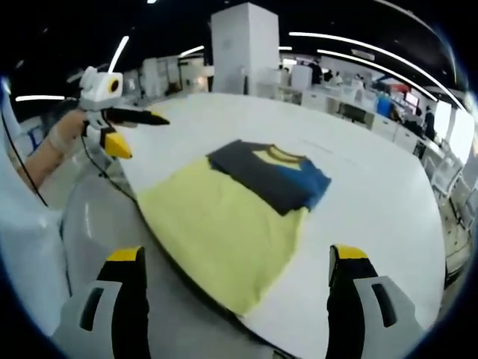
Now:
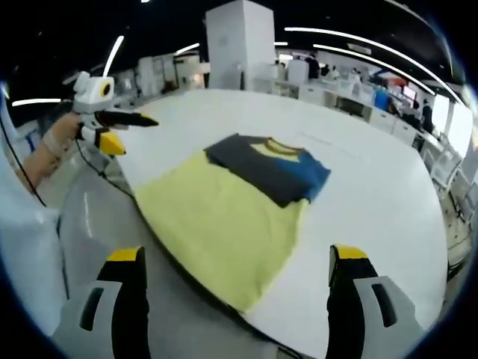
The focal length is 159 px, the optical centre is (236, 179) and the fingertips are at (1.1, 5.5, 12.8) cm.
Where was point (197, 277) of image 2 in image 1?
[197, 280]
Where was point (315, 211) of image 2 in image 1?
[315, 219]
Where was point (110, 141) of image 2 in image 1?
[115, 143]
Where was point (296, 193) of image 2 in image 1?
[297, 201]
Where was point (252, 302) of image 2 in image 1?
[251, 306]
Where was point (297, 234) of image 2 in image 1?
[297, 242]
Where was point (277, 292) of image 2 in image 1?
[276, 295]
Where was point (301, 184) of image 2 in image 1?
[301, 192]
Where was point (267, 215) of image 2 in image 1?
[267, 223]
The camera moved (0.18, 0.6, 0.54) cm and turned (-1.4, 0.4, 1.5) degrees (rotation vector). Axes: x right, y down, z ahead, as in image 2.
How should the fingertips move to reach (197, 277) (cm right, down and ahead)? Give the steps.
Same point in image 1: (197, 280)
Lens distortion: too large to triangulate
Depth by eye ≈ 20.2 cm
Right of the camera ≈ -5.9 cm
Down from the camera ≈ 14.8 cm
From the fingertips = (right, down, depth) - fingertips = (-5.9, 14.8, 20.2) - (1.1, 5.5, 12.8) = (-7.0, 9.3, 7.4) cm
Between the fingers? no
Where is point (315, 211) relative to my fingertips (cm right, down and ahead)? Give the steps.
Same point in image 1: (315, 219)
Lens distortion: too large to triangulate
Depth by eye ≈ 28.9 cm
Right of the camera ≈ 16.0 cm
Down from the camera ≈ 6.5 cm
From the fingertips = (right, down, depth) - fingertips = (16.0, 6.5, 28.9) - (1.1, 5.5, 12.8) = (14.9, 1.0, 16.1) cm
Between the fingers? no
